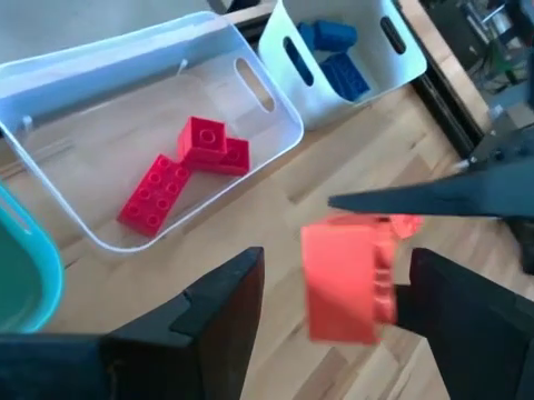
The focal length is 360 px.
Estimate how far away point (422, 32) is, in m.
0.649
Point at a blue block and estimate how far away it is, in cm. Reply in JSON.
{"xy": [335, 35], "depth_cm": 45.9}
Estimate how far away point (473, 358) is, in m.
0.075
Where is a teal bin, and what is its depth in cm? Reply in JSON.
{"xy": [9, 271], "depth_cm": 24.3}
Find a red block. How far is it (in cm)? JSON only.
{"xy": [149, 203], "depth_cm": 29.0}
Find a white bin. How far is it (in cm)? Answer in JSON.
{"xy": [389, 68], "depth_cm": 50.0}
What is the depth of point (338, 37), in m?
0.461
